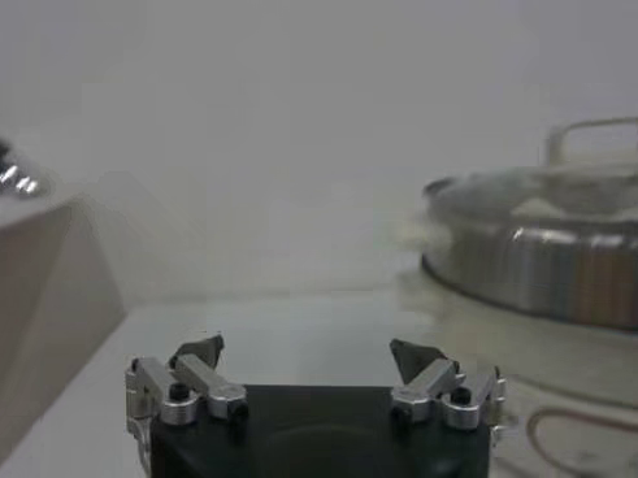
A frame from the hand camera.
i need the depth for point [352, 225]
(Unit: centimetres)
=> 72.0 centimetres from the camera.
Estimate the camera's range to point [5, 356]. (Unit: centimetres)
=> It's roughly 74.1 centimetres from the lens.
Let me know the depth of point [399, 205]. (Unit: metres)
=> Point [399, 205] sits about 0.718 metres away.
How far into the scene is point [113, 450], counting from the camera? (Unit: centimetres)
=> 38.8 centimetres from the camera.
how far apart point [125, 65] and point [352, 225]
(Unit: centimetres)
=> roughly 44.0 centimetres
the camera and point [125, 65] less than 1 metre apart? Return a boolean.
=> true
